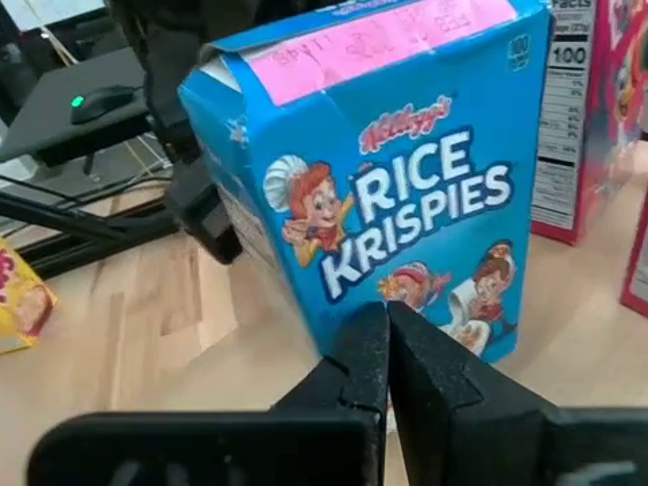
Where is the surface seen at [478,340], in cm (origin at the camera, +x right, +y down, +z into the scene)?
(5.3, 3.3, 14.6)

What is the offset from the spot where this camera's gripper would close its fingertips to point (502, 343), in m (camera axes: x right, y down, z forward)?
(0.048, 0.018, 0.047)

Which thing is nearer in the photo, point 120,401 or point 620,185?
point 620,185

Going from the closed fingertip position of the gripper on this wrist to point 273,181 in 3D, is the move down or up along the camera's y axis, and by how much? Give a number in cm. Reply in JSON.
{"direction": "up", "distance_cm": 3.0}

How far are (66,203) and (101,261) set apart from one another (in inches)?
8.84

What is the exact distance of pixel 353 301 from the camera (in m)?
0.108

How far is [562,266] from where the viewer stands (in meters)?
0.192

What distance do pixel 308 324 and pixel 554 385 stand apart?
106mm

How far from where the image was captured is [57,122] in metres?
0.893

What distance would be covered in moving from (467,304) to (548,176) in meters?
0.087

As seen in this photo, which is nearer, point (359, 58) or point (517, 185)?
point (359, 58)

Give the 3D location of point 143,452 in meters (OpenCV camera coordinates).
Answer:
(-0.014, 0.017, 0.036)

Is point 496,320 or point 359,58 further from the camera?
point 496,320

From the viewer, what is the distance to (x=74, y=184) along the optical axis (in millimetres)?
791

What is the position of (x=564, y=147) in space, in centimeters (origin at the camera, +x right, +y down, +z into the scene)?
(9.7, -3.8, 17.0)

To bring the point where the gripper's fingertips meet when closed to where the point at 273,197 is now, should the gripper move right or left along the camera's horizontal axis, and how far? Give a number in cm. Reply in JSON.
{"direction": "left", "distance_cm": 2.7}

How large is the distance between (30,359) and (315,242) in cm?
48.6

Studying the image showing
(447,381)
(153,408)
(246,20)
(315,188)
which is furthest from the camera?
(153,408)

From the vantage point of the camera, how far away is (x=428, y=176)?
0.101 m

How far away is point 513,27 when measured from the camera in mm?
90

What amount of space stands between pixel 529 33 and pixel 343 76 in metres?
0.045

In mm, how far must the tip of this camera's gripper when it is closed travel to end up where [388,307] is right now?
10

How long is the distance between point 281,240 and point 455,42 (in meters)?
0.053

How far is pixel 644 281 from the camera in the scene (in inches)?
5.96

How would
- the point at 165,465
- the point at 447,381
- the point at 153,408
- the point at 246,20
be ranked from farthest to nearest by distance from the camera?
the point at 153,408 → the point at 246,20 → the point at 447,381 → the point at 165,465

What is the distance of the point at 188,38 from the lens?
264 millimetres

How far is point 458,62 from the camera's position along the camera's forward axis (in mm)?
89
